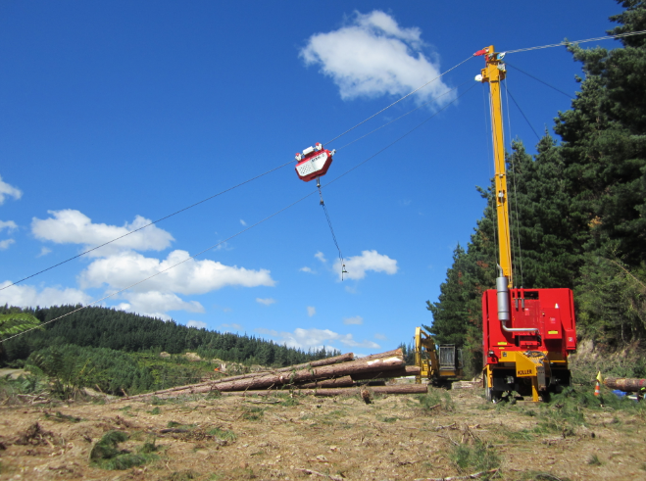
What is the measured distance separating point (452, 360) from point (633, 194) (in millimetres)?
10486

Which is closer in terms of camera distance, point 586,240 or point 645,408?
point 645,408

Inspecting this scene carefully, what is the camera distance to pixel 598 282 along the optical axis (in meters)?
19.3

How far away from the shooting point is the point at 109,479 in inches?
206

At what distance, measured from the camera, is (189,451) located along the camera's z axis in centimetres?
658

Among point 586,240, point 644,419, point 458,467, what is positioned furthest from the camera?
point 586,240

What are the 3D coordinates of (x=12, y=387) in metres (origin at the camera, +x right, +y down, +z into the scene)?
(-7.18, 3.40, 10.76)

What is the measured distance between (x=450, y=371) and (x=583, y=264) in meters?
10.8

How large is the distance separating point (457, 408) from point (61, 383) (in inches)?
404

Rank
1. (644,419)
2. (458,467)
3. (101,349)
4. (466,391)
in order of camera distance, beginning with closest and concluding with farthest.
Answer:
(458,467)
(644,419)
(466,391)
(101,349)

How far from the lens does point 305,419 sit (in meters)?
9.71

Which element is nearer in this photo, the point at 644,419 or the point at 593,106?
the point at 644,419

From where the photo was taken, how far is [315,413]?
1058 centimetres

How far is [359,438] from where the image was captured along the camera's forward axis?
7.68 meters

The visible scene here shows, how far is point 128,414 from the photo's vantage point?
895cm

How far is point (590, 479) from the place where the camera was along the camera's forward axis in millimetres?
5344

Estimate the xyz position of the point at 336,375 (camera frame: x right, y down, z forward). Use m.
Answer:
(0.40, 3.99, 13.73)

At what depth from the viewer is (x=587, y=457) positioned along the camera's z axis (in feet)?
20.0

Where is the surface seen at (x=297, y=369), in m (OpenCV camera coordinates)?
(-0.76, 3.83, 13.79)

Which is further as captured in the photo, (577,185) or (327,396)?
(577,185)

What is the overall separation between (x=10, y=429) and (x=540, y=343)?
12081 millimetres

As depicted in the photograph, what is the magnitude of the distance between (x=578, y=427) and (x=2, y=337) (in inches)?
519

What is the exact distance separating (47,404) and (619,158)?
21.0 m
